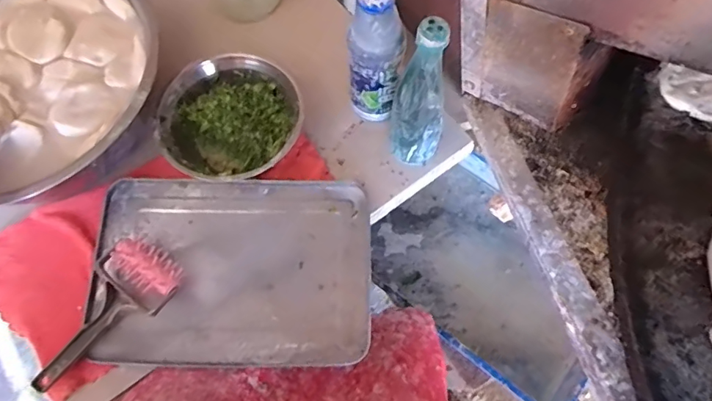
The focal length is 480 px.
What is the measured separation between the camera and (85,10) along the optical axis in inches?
25.82

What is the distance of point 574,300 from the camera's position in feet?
1.638

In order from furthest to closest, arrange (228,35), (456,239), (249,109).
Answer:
(456,239) → (228,35) → (249,109)

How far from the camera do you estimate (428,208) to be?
0.929m

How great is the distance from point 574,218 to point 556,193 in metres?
0.033

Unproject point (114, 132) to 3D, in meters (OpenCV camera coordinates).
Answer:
(-0.286, -0.080, 0.568)

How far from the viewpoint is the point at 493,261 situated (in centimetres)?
88.2

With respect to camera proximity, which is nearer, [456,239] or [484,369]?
[484,369]

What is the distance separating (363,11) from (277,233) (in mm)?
288

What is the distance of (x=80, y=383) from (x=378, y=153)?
1.513 feet

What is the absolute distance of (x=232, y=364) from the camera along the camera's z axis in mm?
554

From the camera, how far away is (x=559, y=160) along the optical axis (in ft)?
1.793

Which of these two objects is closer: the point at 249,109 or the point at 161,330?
the point at 161,330

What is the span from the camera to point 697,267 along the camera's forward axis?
0.418m

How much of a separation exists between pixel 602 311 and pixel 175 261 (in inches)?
18.99

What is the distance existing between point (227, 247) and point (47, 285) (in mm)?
245

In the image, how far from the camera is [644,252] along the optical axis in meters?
0.432

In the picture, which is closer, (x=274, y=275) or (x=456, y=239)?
(x=274, y=275)

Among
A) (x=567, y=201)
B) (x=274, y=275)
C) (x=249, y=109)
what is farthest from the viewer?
(x=249, y=109)

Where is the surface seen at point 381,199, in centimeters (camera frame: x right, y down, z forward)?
(3.4, -0.1, 63.9)

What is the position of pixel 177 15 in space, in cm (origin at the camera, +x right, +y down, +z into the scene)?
(-26.7, -27.6, 71.9)

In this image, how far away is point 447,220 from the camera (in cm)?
91.3

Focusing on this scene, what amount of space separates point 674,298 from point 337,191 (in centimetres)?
38.9
